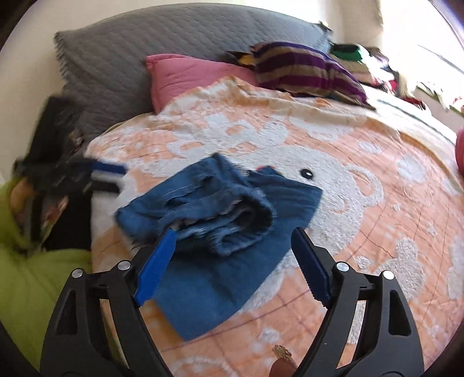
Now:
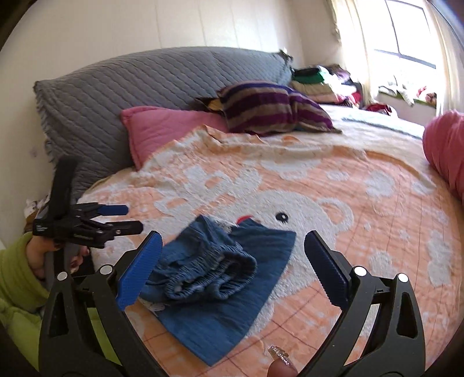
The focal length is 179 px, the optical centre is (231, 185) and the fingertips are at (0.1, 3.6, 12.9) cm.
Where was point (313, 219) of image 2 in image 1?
[341, 183]
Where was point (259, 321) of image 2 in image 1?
[260, 294]
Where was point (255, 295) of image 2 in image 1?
[262, 259]
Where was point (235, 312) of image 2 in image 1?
[234, 276]
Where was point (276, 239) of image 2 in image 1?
[298, 194]
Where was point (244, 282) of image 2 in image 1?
[253, 238]
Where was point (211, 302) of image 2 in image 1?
[207, 257]
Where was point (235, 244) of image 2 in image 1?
[254, 189]
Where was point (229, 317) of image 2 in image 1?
[225, 281]
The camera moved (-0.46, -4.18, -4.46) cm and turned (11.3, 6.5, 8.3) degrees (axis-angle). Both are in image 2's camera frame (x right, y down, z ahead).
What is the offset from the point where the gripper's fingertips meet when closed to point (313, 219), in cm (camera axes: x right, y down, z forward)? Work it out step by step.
Match in image 1: (341, 183)
Lens distortion: too large to triangulate
Depth by eye: about 33.4 cm
Right of the camera: about 16.7 cm
Down from the camera: about 6.9 cm
Offset = (right, down, depth) - fingertips = (16.7, 6.9, 33.4) - (0.1, 3.6, 12.9) = (16.6, 3.3, 20.5) cm
Between the fingers? no
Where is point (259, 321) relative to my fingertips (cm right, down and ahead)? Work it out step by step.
Match in image 1: (260, 294)
Lens distortion: too large to triangulate
Depth by eye: about 17.6 cm
Right of the camera: about 3.5 cm
Down from the camera: about 17.3 cm
Offset = (right, down, depth) - fingertips = (3.5, 17.3, 17.6) - (0.1, 3.6, 12.9) = (3.4, 13.7, 4.7) cm
Between the fingers? no
